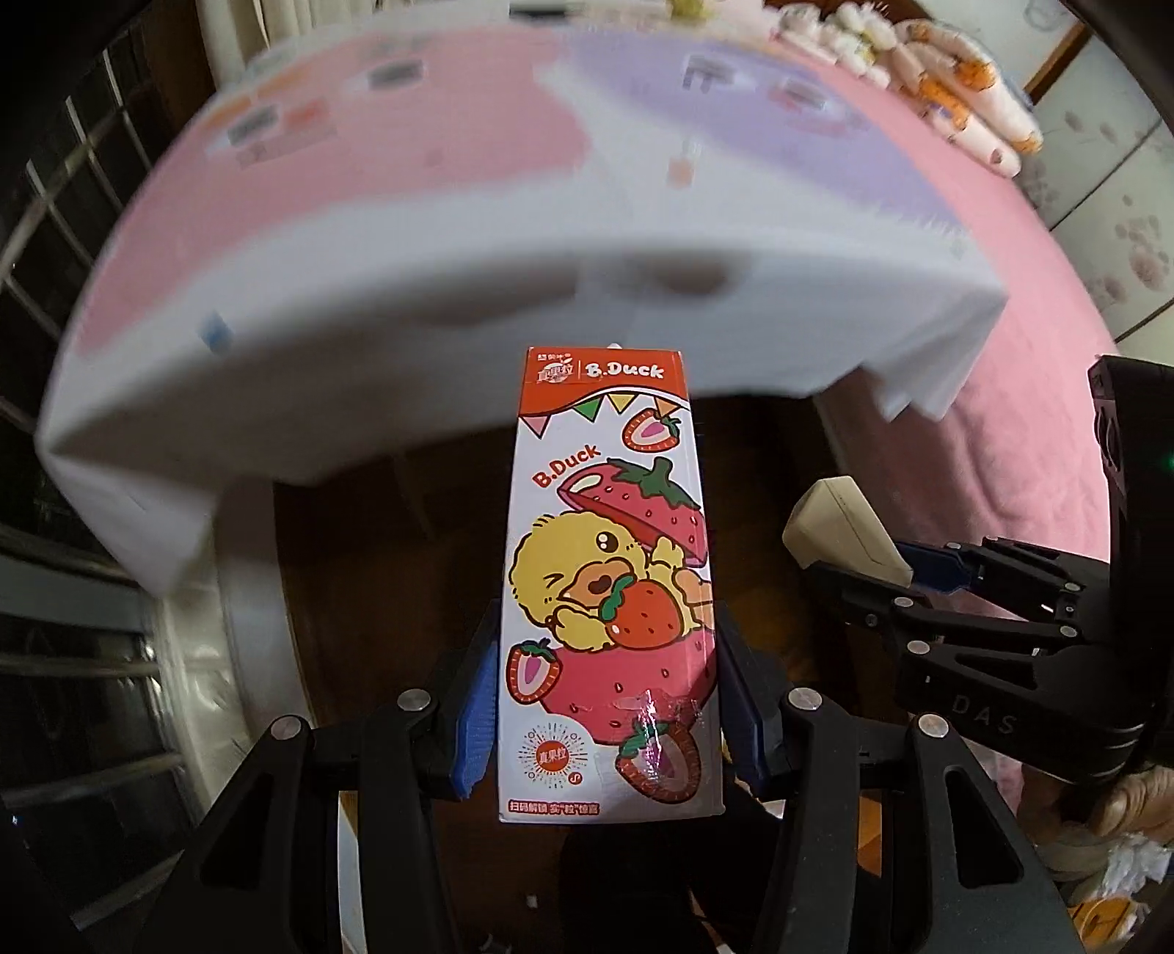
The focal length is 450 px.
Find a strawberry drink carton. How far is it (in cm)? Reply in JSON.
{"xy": [609, 660], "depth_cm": 9.7}
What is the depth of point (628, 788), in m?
0.083
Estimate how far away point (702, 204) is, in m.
0.175
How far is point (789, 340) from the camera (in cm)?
28.5
